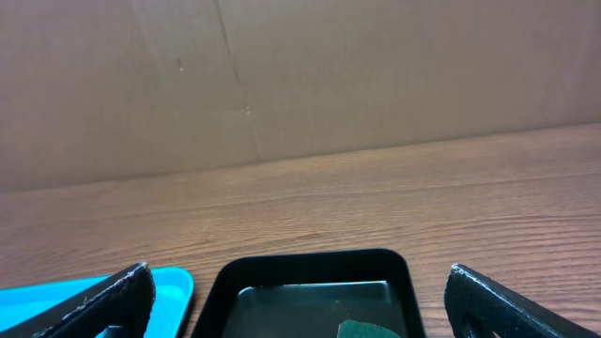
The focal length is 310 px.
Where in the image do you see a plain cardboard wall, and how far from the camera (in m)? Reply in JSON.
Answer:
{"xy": [300, 74], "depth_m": 0.575}

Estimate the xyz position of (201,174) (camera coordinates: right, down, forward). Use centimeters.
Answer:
(-21.3, 1.4, 67.3)

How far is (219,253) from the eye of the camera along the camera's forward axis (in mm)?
415

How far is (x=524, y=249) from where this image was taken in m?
0.33

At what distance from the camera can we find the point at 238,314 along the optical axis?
314 millimetres

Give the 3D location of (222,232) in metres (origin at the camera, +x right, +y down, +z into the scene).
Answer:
(-0.114, 0.097, 0.457)

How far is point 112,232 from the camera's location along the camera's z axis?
51.6 cm

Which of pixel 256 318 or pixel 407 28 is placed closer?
pixel 256 318

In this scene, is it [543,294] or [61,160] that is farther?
[61,160]

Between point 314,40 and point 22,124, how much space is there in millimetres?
682

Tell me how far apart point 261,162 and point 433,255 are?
415mm

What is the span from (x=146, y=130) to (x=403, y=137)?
542 millimetres

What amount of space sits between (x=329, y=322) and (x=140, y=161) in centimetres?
58.9

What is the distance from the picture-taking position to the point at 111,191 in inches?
26.68

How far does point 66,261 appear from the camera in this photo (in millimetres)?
462

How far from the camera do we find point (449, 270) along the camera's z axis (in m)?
0.32

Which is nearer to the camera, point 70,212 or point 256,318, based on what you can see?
point 256,318

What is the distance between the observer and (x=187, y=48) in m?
0.56
